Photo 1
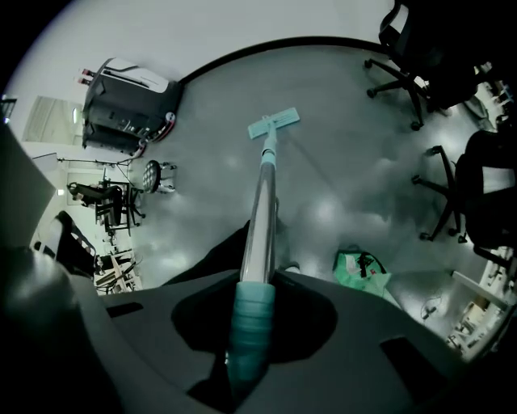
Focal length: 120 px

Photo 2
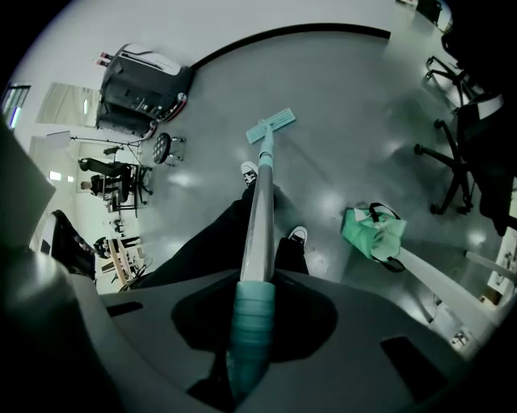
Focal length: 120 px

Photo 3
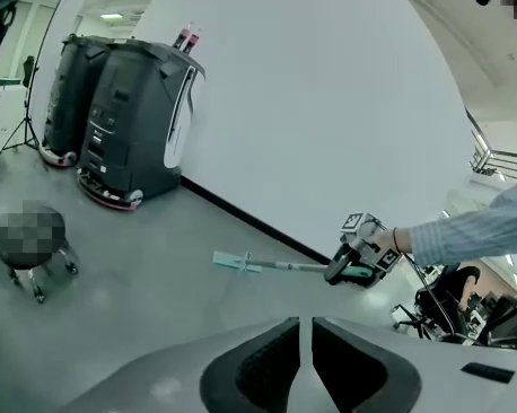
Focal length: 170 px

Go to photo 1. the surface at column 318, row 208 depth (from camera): 27.4in.
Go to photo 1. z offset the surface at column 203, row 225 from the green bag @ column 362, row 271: 23.2in.
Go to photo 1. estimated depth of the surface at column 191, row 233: 42.2in.
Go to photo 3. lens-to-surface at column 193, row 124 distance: 61.3in.
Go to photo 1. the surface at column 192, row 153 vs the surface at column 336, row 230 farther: The surface at column 192, row 153.
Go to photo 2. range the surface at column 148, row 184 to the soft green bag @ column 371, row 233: 102.8in.
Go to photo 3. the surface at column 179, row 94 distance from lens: 44.4in.
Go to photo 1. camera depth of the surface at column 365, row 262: 19.8in.
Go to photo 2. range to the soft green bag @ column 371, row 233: 15.8in.
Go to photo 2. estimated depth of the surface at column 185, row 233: 46.9in.
